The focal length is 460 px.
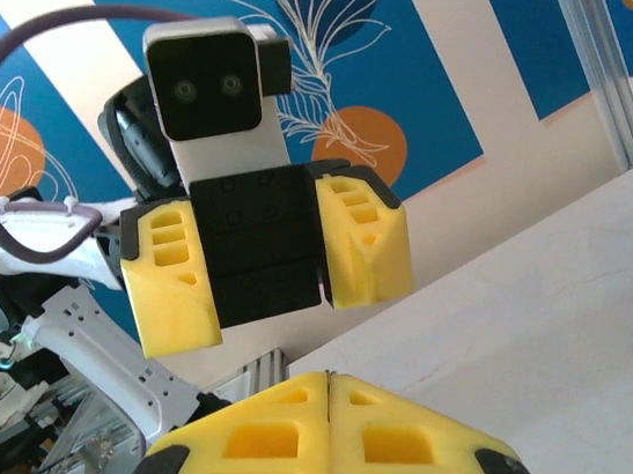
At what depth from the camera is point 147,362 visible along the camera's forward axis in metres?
0.496

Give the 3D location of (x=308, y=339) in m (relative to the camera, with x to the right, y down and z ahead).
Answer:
(-0.015, 0.190, 0.848)

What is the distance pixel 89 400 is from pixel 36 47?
84.4cm

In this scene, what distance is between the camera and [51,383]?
1299 mm

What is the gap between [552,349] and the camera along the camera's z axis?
505 millimetres

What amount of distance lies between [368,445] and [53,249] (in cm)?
36.4

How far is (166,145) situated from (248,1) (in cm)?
51.6

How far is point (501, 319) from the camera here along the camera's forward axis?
0.593 m

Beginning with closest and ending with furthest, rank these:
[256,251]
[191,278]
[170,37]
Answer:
[191,278] < [170,37] < [256,251]

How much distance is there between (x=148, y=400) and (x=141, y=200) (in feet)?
0.916

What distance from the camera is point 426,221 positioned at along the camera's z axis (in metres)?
0.797

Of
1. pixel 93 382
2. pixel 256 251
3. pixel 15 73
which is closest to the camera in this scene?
pixel 256 251

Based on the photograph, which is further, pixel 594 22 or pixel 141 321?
pixel 594 22

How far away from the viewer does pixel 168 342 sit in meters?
0.137

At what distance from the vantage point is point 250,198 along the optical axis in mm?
197

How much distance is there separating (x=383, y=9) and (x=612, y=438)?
62.5 centimetres

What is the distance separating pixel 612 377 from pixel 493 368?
0.125m

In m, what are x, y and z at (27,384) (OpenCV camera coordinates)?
(-0.806, 0.412, 1.275)

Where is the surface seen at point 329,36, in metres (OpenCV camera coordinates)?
(0.020, -0.309, 0.694)

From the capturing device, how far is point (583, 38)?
2.338 ft

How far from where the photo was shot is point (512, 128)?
2.498ft

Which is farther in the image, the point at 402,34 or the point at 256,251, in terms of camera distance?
the point at 402,34

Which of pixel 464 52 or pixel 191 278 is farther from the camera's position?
pixel 464 52
